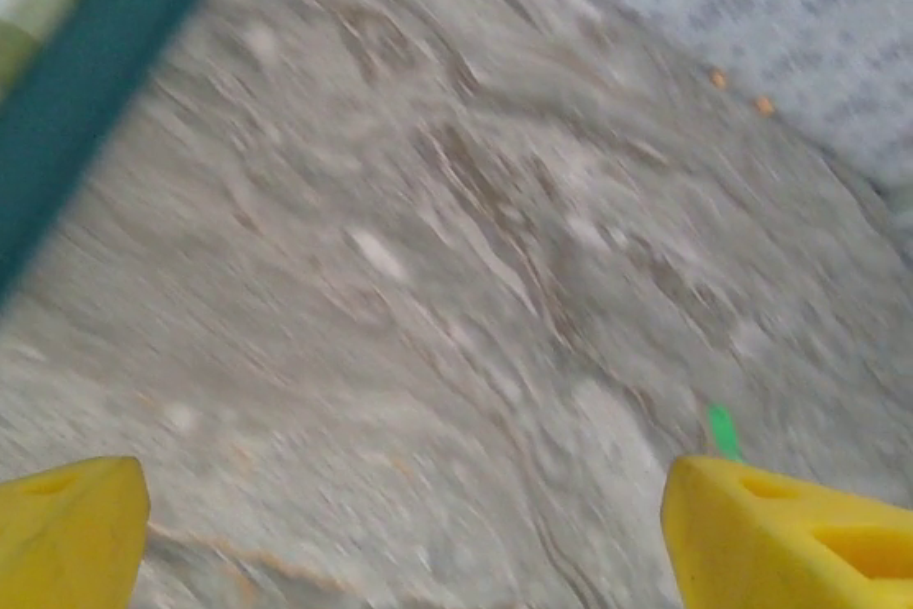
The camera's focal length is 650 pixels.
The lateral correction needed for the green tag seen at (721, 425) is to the right.
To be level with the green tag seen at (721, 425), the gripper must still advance 10 inches.
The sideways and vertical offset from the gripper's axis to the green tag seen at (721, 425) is 8 inches right and 8 inches down.
